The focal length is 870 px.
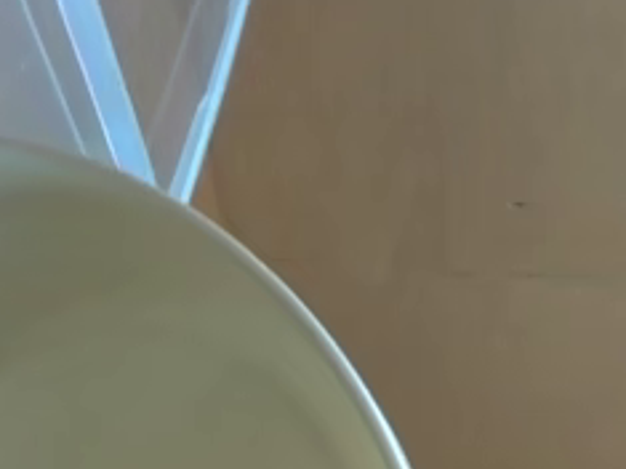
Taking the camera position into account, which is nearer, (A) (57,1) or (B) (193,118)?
(A) (57,1)

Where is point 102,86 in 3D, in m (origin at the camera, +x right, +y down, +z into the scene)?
(-0.046, -0.033, 0.209)

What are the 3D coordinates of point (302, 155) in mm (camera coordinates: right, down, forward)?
(-5, -59, 683)

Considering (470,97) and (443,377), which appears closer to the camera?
(470,97)

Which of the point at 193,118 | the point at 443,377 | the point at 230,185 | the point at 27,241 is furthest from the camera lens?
the point at 443,377

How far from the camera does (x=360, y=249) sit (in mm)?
763

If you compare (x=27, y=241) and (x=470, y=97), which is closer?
(x=27, y=241)

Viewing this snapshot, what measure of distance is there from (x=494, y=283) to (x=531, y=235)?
0.077 meters

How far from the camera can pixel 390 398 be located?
964mm

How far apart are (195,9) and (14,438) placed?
214 mm

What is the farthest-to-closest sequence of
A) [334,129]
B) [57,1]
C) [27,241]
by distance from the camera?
[334,129] → [57,1] → [27,241]

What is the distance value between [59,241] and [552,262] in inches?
25.77

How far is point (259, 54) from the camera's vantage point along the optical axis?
2.027 feet

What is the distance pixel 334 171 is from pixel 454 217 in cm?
10.5

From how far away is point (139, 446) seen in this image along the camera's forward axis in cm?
13.1

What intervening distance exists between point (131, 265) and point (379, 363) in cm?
79.7

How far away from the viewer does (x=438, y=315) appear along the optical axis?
824 millimetres

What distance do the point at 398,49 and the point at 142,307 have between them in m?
0.486

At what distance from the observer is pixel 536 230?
709 millimetres

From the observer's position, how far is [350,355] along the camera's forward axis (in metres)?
0.903

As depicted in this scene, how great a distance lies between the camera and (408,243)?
0.747 m

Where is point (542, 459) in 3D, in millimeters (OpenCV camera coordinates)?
(289, 283, 1043)

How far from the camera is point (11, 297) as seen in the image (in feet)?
0.444
